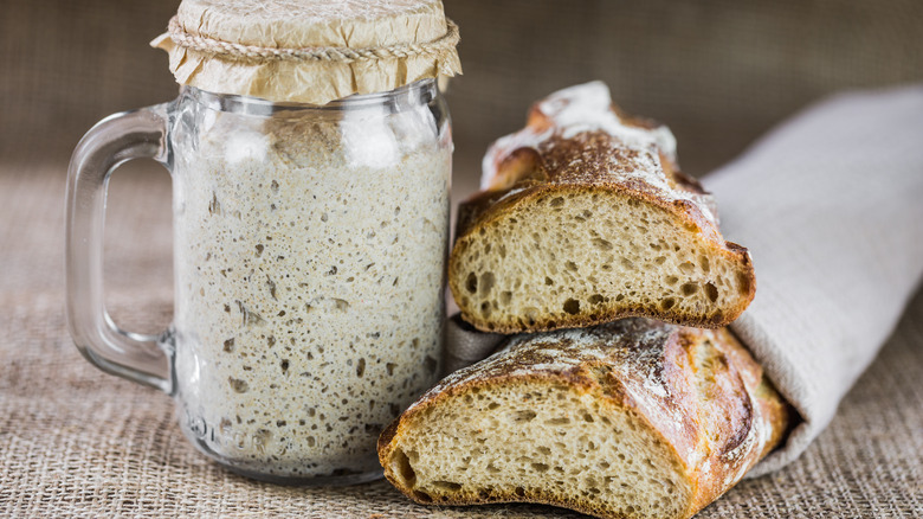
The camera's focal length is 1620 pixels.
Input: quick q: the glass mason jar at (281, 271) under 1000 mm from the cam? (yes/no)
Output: Yes.
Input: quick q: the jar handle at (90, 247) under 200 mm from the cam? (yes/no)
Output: No.
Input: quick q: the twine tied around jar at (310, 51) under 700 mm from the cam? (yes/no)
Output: Yes.
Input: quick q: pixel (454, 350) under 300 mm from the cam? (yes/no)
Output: No.
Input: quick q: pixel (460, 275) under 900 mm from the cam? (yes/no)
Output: Yes.
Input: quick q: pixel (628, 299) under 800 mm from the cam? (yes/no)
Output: Yes.
